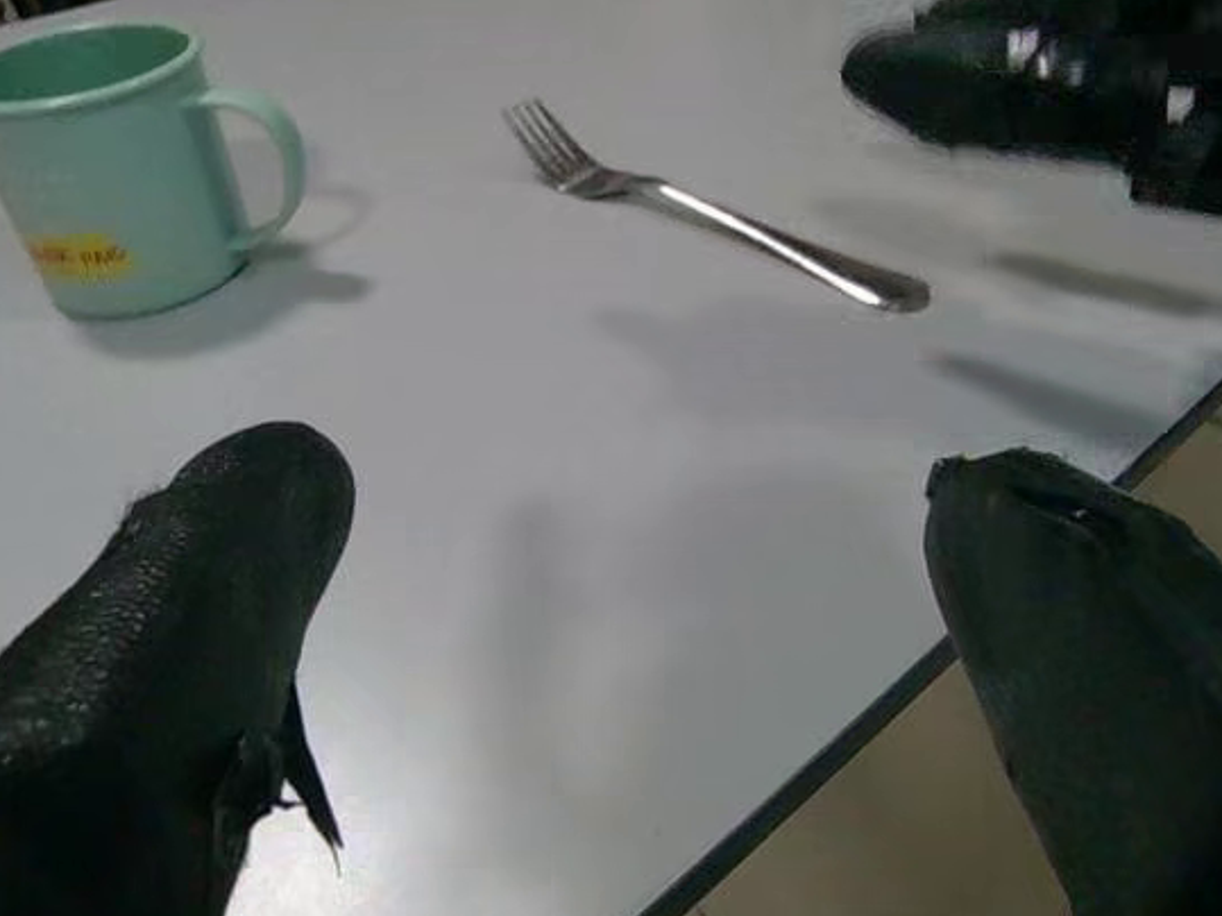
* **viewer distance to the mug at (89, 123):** 27.0 centimetres
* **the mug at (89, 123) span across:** 8.6 centimetres
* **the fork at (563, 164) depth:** 38.0 centimetres
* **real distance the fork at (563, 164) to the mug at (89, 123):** 17.9 centimetres
